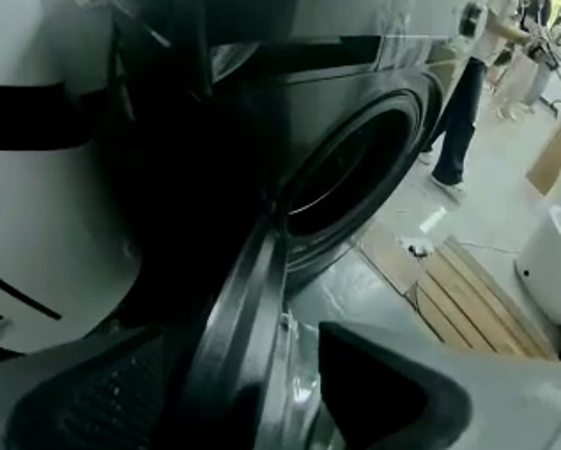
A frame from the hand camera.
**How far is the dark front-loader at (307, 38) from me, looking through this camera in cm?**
Roughly 19.1 cm from the viewpoint.

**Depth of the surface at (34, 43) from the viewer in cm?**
The depth is 17.6 cm.

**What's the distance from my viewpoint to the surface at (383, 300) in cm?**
I'd estimate 91.0 cm.

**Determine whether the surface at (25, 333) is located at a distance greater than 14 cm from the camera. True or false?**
true

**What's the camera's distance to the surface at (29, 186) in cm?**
Close to 23.2 cm.

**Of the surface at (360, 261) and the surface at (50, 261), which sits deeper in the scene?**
The surface at (360, 261) is the more distant one.

